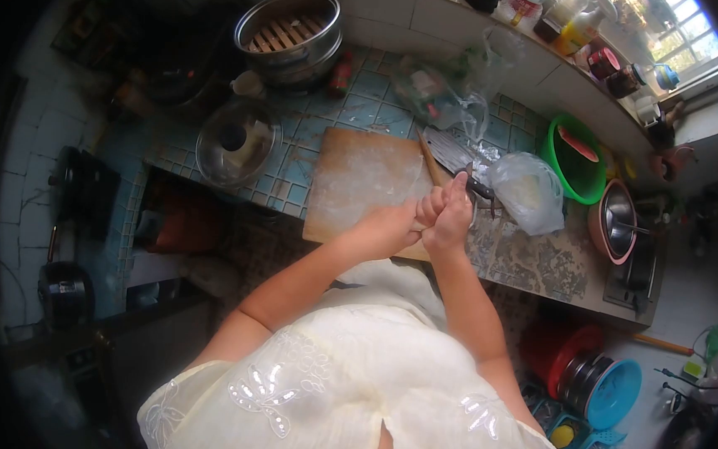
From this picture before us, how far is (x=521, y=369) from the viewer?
4.011ft

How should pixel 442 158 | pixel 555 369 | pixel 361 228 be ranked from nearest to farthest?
1. pixel 361 228
2. pixel 442 158
3. pixel 555 369

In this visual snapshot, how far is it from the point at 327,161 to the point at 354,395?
54.4cm

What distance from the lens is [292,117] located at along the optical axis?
0.658 meters

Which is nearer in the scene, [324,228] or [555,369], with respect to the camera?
[324,228]

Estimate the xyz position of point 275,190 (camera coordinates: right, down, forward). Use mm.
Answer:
(-222, -90, 657)

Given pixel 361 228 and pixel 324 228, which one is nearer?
pixel 361 228

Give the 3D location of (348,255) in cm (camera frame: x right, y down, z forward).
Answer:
(-1.3, 4.0, 32.6)

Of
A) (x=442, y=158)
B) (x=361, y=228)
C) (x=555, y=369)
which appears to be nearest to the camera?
(x=361, y=228)

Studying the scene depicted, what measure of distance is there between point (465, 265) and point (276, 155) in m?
0.549

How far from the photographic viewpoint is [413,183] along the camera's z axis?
2.035 ft

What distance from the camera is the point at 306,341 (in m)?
0.214

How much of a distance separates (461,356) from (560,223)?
1.744 ft

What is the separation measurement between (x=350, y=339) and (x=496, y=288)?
1.414 metres

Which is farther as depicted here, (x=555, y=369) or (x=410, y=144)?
(x=555, y=369)

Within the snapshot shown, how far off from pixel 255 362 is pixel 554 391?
1559mm

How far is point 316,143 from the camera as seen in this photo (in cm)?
66.5

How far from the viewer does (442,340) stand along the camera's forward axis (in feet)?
0.790

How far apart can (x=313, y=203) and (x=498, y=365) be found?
52.2cm

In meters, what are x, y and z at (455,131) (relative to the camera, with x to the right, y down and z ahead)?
(0.272, -0.267, 0.661)

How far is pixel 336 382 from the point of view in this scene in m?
0.180

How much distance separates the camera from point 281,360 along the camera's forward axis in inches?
7.56

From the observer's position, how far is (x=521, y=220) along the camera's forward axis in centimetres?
54.6
